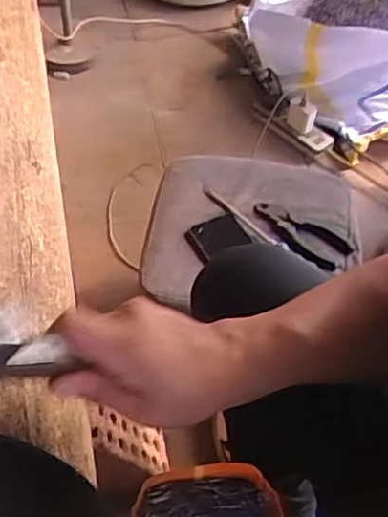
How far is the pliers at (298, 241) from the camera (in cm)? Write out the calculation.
Opposite edges: (254, 205), (350, 264)
Physical span across the view ≈ 16.2 cm
Apparent span = sqrt((350 - 254)^2 + (264 - 205)^2) = 113 px
Focal length ≈ 630 px
Depth = focal length * physical span / apparent span = 630 * 16.2 / 113 = 90.3 cm
